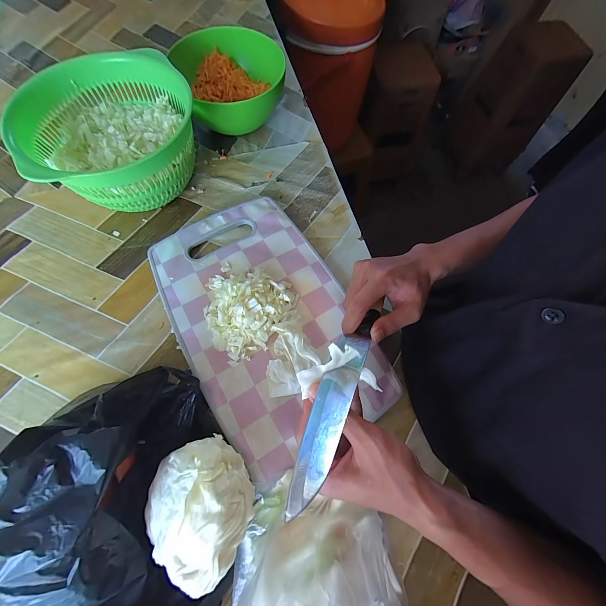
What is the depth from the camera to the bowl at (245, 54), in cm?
46.9
